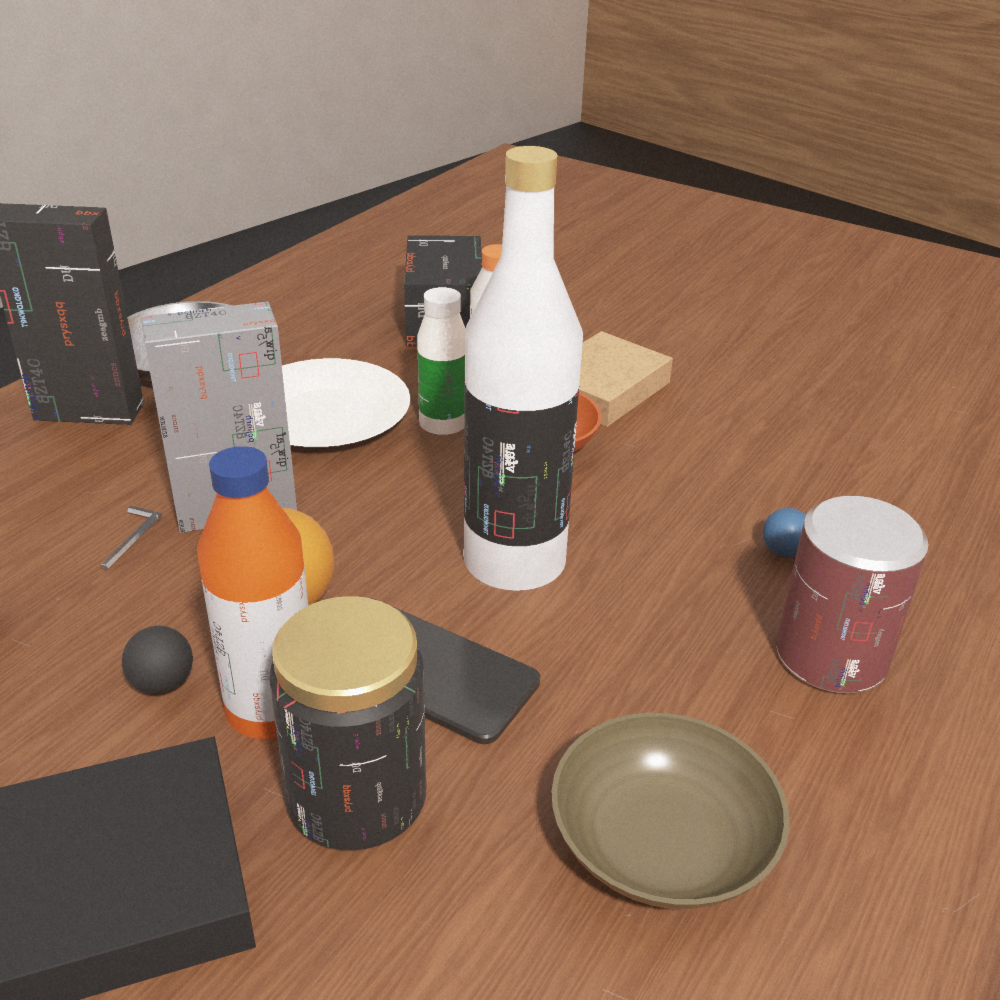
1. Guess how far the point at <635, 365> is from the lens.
It's about 100.2 cm away.
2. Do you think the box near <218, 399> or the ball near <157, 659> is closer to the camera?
the ball
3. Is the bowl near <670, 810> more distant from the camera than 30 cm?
Yes.
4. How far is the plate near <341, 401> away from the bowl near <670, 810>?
Close to 50.4 cm.
